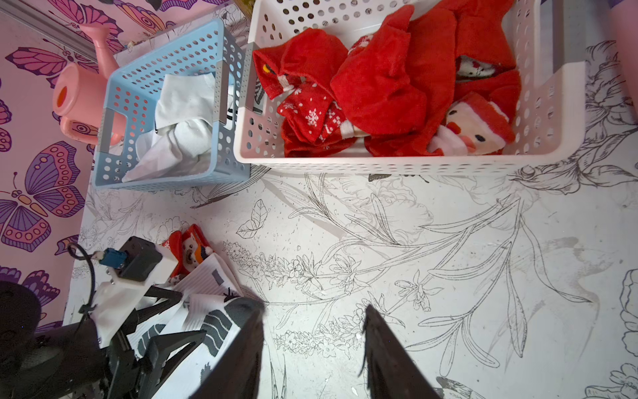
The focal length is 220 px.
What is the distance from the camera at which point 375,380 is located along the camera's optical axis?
81 mm

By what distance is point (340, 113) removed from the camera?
0.260m

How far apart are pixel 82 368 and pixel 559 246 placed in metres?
0.449

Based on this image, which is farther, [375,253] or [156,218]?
[156,218]

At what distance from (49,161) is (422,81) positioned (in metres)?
0.860

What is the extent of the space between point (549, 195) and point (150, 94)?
65.3 cm

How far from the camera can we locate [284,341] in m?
0.297

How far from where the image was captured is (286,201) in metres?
0.324

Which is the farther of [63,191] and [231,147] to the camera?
[63,191]

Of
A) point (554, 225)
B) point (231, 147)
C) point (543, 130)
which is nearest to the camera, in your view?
point (543, 130)

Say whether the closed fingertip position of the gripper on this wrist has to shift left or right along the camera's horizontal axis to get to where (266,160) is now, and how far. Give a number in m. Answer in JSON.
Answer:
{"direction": "left", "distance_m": 0.050}

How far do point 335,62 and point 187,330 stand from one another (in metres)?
0.386

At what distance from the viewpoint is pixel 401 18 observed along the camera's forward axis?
205mm

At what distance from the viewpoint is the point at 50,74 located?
57.0 cm

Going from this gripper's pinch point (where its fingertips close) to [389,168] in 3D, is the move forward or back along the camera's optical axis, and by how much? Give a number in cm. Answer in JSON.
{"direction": "forward", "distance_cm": 13.0}

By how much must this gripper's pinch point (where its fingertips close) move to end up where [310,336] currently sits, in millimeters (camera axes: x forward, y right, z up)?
(189, -4, -116)

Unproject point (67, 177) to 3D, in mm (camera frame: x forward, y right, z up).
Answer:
(604, -661, 45)

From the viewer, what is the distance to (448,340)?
0.740ft

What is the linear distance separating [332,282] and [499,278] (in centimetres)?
17.1

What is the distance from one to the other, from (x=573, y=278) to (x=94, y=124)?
740 millimetres

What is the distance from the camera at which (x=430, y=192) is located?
9.84 inches

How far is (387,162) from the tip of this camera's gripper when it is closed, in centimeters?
14.0

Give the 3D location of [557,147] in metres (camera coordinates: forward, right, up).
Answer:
(0.148, 0.163, 0.030)

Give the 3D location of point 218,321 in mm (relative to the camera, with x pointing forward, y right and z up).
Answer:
(316, -133, -165)

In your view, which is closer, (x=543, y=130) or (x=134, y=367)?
(x=543, y=130)

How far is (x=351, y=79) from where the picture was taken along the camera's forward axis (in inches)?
8.78

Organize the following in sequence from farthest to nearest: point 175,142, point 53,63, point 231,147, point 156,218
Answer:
1. point 53,63
2. point 156,218
3. point 175,142
4. point 231,147
